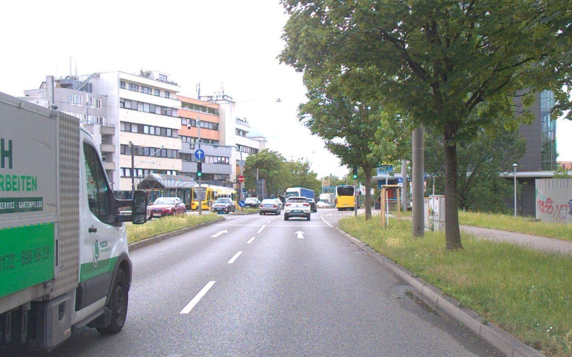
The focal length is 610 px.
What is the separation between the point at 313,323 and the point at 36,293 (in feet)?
12.2

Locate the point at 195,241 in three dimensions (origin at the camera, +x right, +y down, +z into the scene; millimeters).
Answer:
(-2974, 1975, 20243)

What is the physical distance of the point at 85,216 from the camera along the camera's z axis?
5.88m

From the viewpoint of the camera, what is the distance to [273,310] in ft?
27.3

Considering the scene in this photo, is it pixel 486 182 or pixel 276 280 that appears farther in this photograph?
pixel 486 182

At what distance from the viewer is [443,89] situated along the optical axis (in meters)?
12.2

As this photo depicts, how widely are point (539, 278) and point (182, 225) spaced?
62.2 ft

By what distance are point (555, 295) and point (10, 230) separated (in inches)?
245

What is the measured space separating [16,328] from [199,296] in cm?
514

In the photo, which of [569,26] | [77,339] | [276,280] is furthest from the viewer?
[276,280]

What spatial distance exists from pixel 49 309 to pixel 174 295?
441cm

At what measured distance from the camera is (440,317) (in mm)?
7728

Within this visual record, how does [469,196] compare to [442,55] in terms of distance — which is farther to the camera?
[469,196]

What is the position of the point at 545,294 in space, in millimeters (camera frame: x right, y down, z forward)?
(3204, 1372, 7484)

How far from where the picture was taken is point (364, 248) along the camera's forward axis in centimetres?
1768

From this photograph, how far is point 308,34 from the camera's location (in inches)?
449

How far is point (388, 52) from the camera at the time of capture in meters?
13.1

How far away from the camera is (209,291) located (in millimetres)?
9913

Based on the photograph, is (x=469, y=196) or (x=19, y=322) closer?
(x=19, y=322)

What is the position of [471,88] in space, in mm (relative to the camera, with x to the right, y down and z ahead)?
(4534, -2100, 14907)

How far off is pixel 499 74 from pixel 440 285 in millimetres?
5918

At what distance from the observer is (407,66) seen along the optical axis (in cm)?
1398

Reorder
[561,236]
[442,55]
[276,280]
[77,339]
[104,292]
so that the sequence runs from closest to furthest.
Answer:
[77,339] → [104,292] → [276,280] → [442,55] → [561,236]
